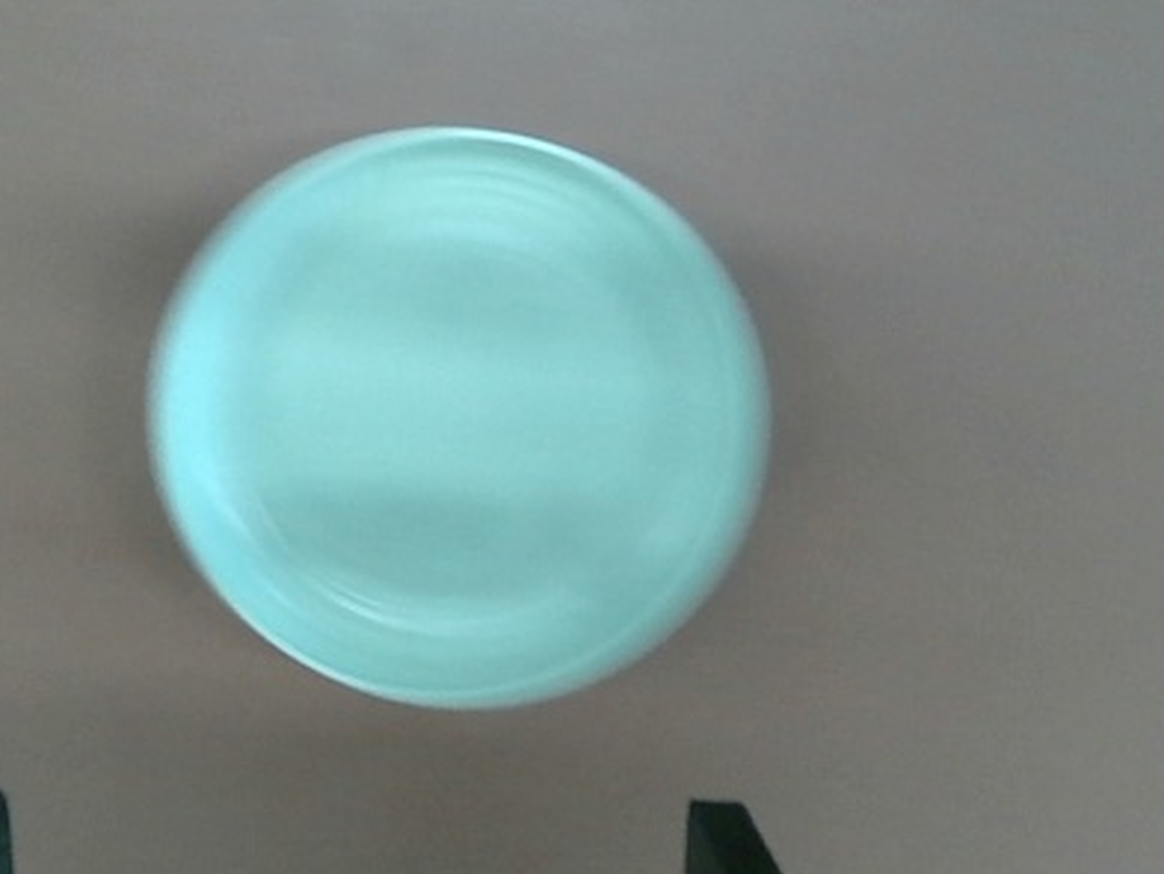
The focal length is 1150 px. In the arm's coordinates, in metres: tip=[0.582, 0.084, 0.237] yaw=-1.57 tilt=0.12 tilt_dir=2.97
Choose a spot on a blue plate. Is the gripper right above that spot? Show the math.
Blue plate: at (460, 404)
Spot straight below the gripper: (413, 418)
Offset right in the image ≈ 0.016 m
Offset up in the image ≈ 0.005 m
Image right, in the arm's axes = (cos(yaw), sin(yaw)) = (cos(-1.57), sin(-1.57)) = (0.001, -1.000)
Image up, in the arm's axes = (-sin(yaw), cos(yaw)) = (1.000, 0.001)
Move = offset right × image right + offset up × image up = 0.016 × (0.001, -1.000) + 0.005 × (1.000, 0.001) = (0.005, -0.016) m
Goal = tip + move = (0.582, 0.084) + (0.005, -0.016) = (0.587, 0.068) m
Distance to move = √(0.005² + (-0.016)²) = 0.017 m
Lined up (within 0.02 m)? 0.017 < 0.02, so yes
